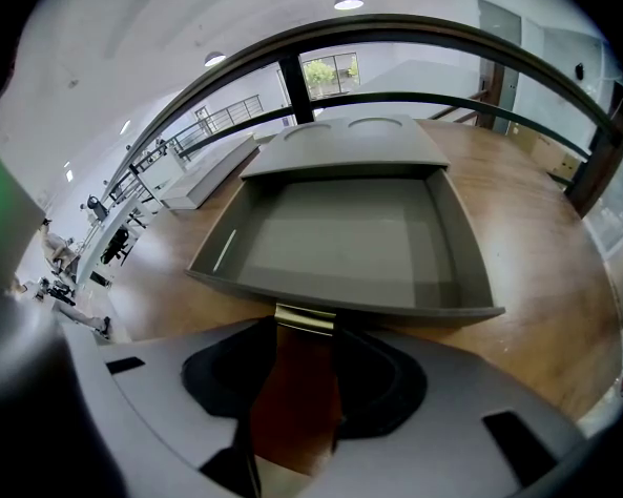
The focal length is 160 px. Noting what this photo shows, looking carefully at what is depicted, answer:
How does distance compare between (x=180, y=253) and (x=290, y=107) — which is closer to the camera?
(x=180, y=253)

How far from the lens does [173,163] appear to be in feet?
1.591

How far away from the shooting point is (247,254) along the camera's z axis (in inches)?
6.80

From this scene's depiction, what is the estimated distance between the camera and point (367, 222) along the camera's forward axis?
0.155 metres

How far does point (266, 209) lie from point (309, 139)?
0.126 m

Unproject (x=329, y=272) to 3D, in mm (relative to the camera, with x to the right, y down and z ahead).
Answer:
(16, 21, 139)

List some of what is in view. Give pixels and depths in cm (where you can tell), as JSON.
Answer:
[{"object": "drawer", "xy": [345, 242], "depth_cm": 15.0}, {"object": "small brass handle", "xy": [305, 319]}]

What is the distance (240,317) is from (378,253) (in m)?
0.146

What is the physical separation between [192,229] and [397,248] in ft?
1.052

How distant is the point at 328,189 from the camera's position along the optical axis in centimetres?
19.4

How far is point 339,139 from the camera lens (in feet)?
0.610

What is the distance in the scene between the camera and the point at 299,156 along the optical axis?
0.179m

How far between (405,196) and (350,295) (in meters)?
0.126

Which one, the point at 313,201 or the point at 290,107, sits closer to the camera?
the point at 313,201

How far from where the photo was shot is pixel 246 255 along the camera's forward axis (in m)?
0.172

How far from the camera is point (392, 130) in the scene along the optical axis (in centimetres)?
17.4

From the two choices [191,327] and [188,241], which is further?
[188,241]

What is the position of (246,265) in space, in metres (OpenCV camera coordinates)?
(-0.071, 0.018, 0.166)
